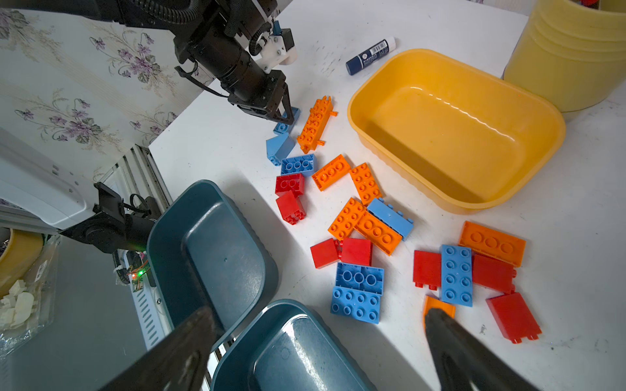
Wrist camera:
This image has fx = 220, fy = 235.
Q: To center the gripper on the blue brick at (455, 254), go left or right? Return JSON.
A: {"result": "right"}
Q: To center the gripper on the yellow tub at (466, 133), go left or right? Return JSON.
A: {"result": "right"}
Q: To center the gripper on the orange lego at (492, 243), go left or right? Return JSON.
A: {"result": "right"}
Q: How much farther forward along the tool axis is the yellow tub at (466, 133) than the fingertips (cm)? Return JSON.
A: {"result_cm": 27.2}
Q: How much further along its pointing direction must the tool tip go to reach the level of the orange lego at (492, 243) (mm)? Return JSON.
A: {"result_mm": 153}
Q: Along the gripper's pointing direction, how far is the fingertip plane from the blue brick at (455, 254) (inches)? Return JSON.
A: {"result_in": 5.8}
